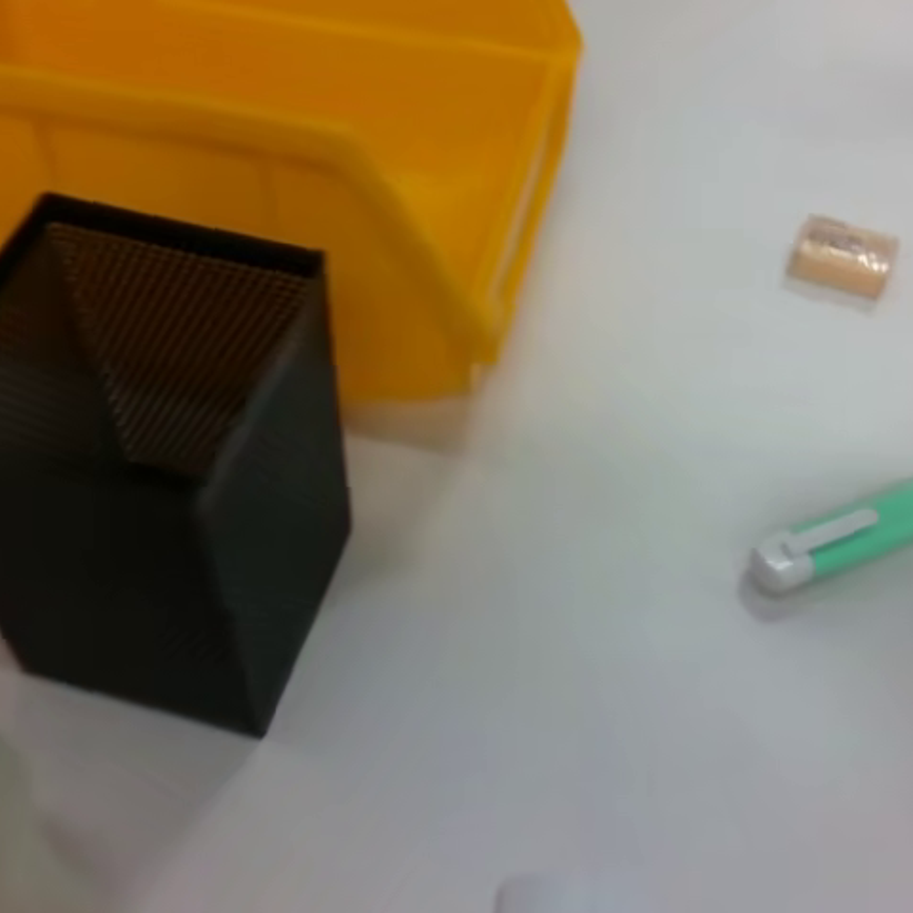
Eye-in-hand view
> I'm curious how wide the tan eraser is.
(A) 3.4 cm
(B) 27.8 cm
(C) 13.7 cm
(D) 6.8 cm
A
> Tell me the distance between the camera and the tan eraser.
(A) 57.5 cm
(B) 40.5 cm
B
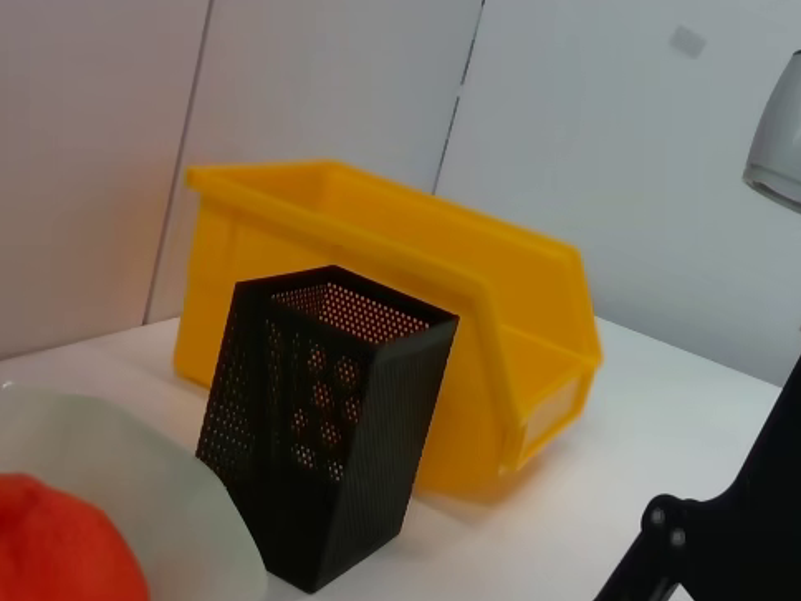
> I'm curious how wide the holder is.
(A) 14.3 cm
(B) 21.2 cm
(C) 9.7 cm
C
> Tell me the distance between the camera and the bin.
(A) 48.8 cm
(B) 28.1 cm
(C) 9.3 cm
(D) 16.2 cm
A
